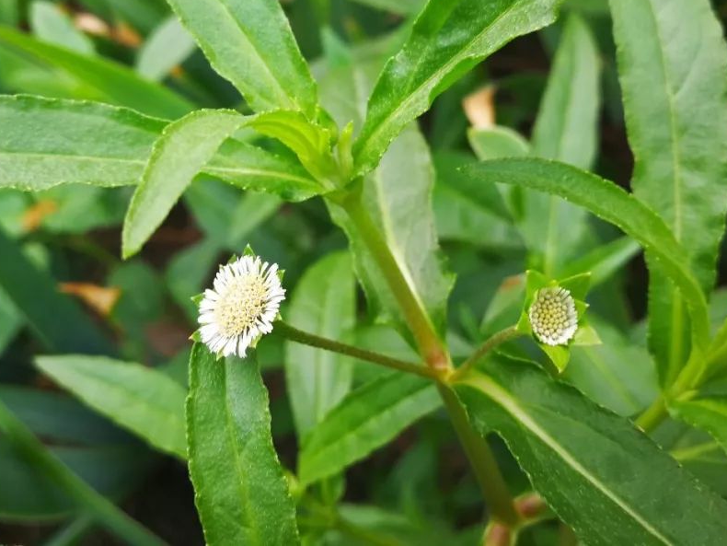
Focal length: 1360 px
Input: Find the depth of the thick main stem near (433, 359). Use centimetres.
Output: 12.7 centimetres.
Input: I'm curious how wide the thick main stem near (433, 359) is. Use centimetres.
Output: 0.2 centimetres.
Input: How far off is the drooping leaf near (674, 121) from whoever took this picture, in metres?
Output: 0.135 metres.
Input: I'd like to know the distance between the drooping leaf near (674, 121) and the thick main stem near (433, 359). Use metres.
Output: 0.035 metres.
